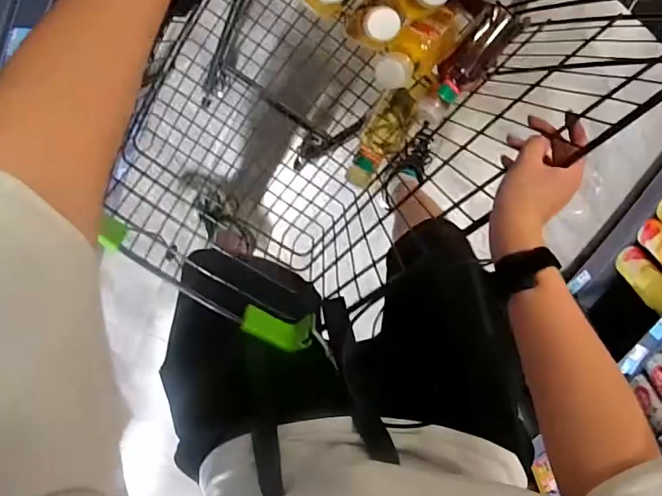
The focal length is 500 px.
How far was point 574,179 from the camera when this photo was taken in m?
0.430

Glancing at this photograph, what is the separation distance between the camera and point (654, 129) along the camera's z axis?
1.241 m

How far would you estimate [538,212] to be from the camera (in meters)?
0.424

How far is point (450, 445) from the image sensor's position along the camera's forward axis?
1.688 ft

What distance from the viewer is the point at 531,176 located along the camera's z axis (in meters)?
0.426

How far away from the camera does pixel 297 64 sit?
0.719 meters

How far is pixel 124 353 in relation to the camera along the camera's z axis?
1.809 metres

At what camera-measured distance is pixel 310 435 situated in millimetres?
529

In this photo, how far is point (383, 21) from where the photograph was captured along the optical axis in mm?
506
